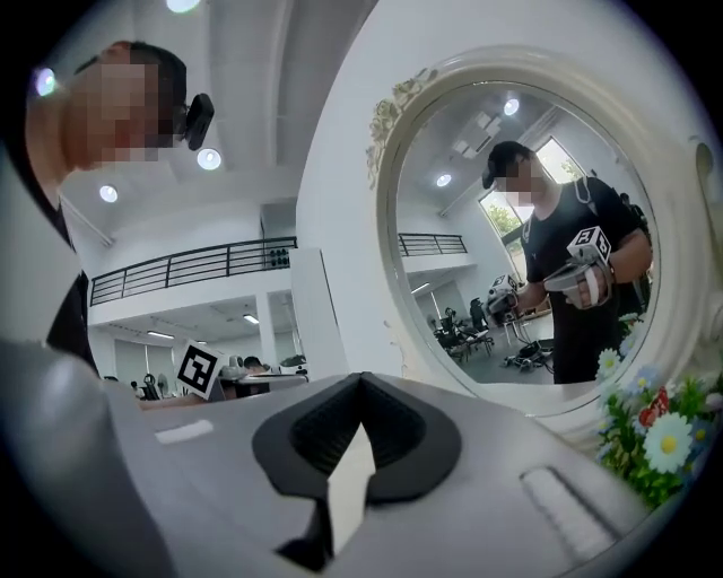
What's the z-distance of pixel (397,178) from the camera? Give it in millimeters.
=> 375 mm
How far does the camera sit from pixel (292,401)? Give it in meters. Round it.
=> 0.07 m
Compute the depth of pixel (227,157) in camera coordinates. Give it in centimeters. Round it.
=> 292 cm
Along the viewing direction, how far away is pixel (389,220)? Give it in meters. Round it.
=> 0.42 m
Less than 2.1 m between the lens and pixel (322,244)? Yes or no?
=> yes
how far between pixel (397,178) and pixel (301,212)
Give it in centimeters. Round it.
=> 250 cm
